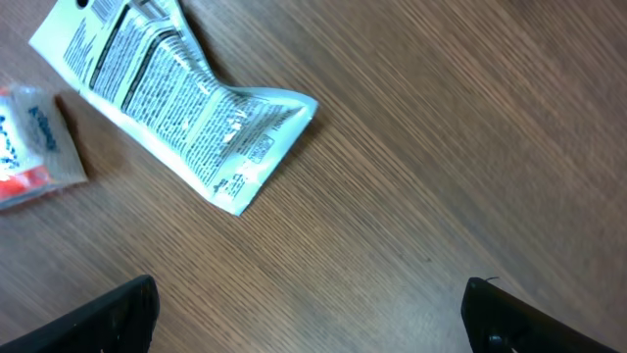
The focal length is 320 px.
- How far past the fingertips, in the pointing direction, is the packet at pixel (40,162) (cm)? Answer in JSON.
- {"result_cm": 6.8}
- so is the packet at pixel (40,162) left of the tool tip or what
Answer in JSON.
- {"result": true}
